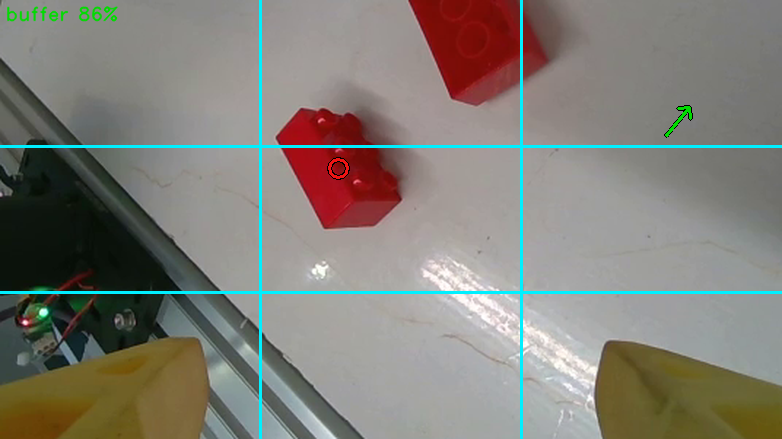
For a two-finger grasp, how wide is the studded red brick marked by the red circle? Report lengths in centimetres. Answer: 3.6
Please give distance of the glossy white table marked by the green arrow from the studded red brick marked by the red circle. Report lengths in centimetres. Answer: 12.4
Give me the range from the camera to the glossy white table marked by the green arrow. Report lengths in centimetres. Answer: 17.9
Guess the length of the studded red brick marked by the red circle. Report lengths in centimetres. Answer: 5.4
